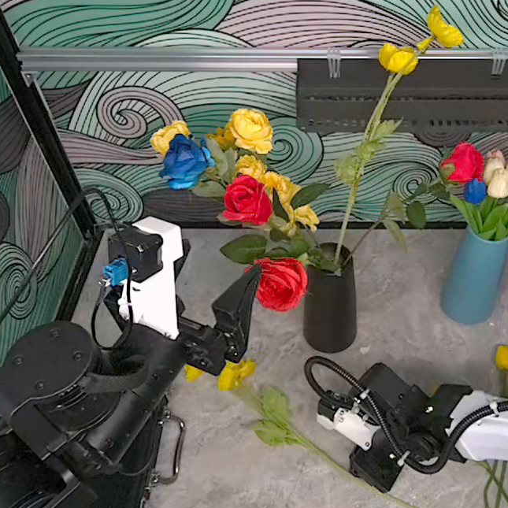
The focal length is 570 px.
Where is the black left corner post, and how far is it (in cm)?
(49, 145), 108.7 cm
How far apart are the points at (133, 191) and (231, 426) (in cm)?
56.9
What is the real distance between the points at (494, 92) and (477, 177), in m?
0.289
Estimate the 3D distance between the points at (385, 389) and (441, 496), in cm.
27.5
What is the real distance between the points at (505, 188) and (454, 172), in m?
0.144
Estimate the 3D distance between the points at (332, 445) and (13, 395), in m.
0.636
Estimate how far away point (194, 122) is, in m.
1.080
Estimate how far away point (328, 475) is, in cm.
88.8
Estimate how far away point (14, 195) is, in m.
1.012
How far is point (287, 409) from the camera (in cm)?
94.8
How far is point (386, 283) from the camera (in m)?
1.138
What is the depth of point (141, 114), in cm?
107.7
